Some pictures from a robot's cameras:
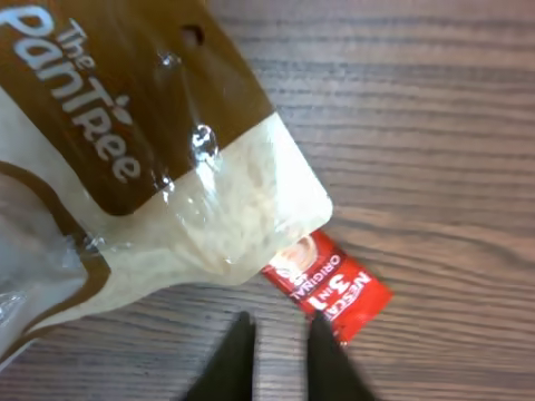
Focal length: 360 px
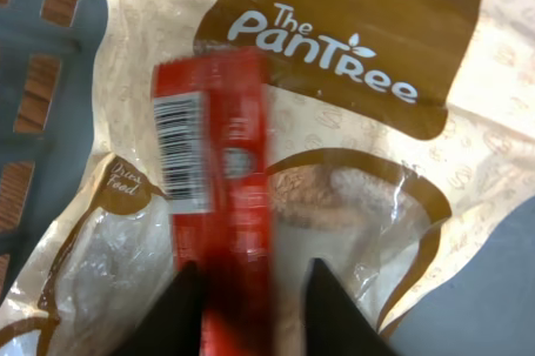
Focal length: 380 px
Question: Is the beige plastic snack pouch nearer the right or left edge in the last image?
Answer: Right.

